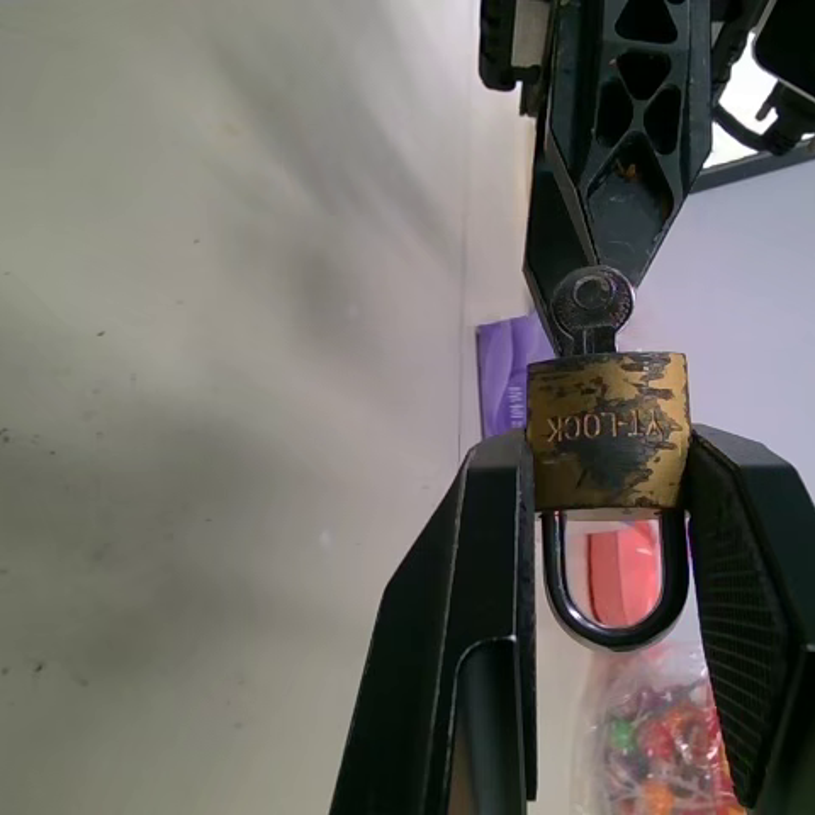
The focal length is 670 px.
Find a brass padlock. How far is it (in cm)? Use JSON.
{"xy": [610, 433], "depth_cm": 9.4}
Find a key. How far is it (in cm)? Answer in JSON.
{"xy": [593, 306], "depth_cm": 10.5}
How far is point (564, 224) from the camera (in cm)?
11.1
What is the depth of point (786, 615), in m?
0.06
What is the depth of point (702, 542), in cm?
8.6
